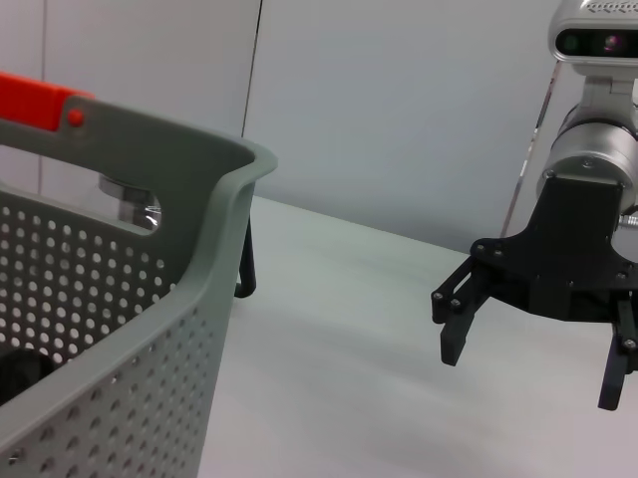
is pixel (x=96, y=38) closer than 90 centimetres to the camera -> yes
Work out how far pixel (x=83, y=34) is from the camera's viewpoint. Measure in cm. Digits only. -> 51.7
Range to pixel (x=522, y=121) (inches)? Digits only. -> 31.1
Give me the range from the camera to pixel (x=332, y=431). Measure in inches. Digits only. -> 15.9
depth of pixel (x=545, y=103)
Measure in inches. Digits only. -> 30.7
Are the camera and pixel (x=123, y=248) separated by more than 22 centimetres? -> yes
